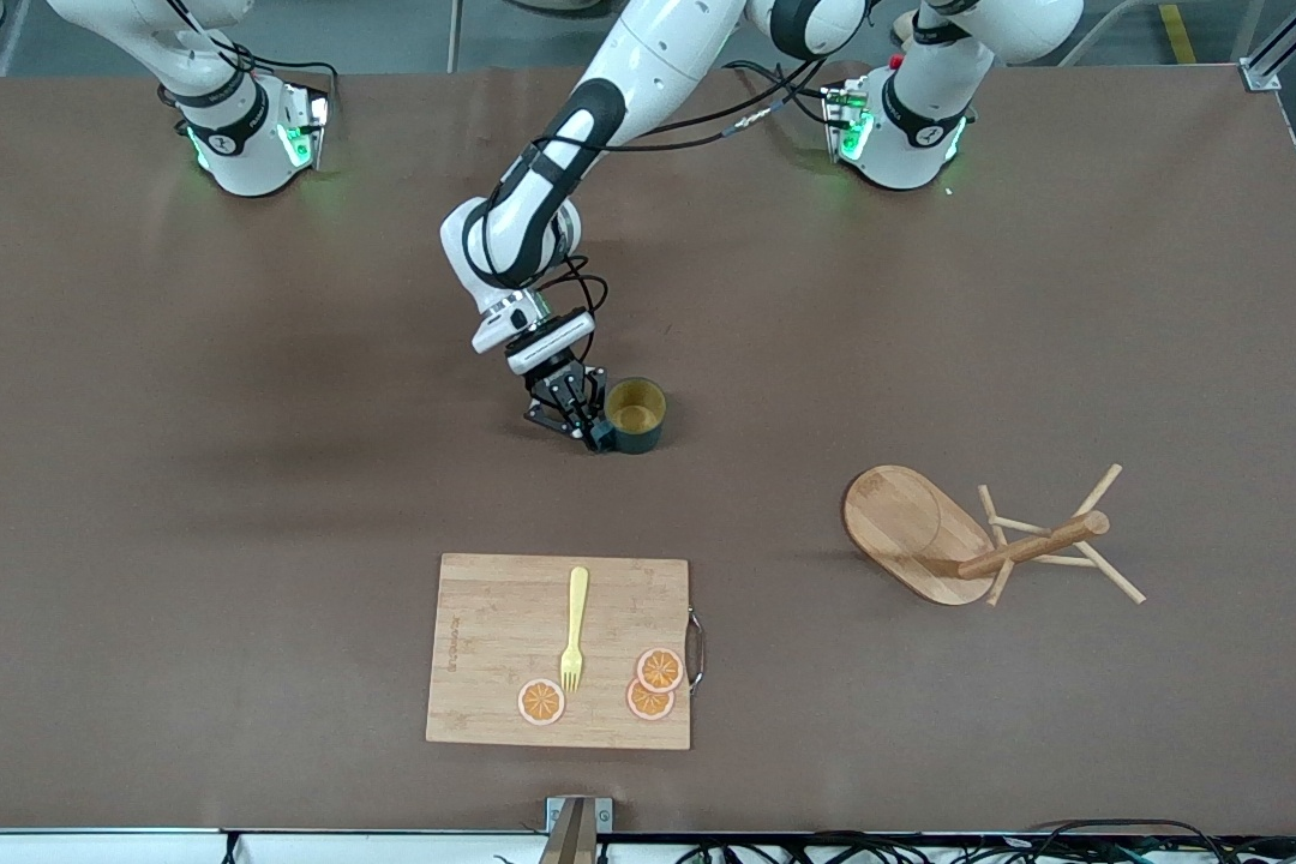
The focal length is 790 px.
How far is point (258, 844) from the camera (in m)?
0.965
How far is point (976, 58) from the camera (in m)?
1.052
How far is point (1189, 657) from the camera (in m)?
1.011
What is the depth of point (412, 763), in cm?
98.6
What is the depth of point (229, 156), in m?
1.216
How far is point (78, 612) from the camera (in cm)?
105.9
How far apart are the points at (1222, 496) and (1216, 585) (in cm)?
12.9
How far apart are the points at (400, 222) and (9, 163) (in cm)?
67.3
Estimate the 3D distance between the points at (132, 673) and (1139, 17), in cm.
319.2
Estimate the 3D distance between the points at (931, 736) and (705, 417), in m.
0.501
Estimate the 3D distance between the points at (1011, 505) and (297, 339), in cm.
105.8
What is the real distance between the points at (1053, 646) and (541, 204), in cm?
85.3
